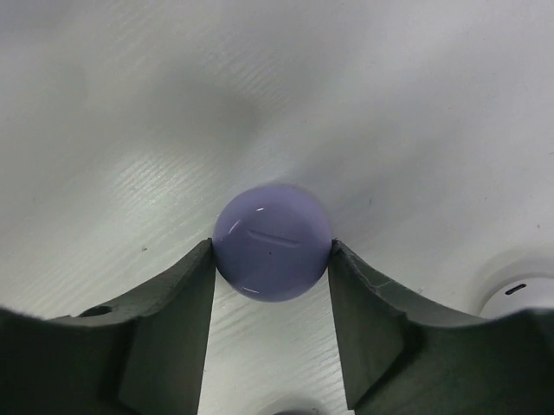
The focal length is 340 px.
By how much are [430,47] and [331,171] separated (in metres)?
0.062

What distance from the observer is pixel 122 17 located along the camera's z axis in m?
0.132

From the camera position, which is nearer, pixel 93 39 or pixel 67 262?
pixel 93 39

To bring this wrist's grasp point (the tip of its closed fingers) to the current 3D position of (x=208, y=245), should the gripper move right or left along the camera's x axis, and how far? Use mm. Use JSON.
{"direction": "left", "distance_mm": 26}

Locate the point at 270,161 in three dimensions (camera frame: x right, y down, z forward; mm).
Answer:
(-3, -20, 143)

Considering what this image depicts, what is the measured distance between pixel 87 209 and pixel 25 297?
0.056 m

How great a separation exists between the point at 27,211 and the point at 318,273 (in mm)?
133

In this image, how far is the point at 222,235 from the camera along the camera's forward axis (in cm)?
13.1

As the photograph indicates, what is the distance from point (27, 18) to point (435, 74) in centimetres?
16.4

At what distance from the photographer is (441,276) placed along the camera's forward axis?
15.1 centimetres

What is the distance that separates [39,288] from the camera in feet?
0.520

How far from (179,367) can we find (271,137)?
91 millimetres

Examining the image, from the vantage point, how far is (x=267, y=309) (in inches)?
6.18

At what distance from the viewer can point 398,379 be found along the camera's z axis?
0.221 feet

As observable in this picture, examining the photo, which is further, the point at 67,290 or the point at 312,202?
the point at 67,290

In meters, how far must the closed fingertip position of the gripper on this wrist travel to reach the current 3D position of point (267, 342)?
0.049

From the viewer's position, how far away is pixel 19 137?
0.471 feet

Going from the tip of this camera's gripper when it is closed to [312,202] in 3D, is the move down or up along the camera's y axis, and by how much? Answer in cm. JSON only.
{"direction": "up", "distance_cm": 1.9}

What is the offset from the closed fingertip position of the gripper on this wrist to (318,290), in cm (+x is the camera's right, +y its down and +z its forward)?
(2.1, 2.1, 0.5)

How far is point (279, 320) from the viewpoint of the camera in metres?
0.158

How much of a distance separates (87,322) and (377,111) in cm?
12.3

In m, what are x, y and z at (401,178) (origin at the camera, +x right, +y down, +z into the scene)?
(0.053, -0.013, 0.143)

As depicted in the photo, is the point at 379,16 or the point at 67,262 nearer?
the point at 379,16

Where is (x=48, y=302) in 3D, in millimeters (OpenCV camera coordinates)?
(-109, 45, 160)

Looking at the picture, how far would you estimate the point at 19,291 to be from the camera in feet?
0.522
